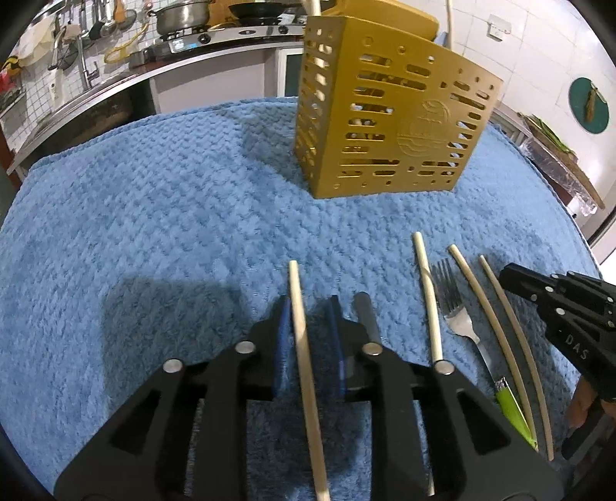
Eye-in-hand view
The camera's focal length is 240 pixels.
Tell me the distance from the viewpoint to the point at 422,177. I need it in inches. 7.2 in
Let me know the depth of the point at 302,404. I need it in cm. 9.6 cm
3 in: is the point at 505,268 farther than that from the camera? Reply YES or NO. YES
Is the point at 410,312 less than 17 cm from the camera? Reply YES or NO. YES
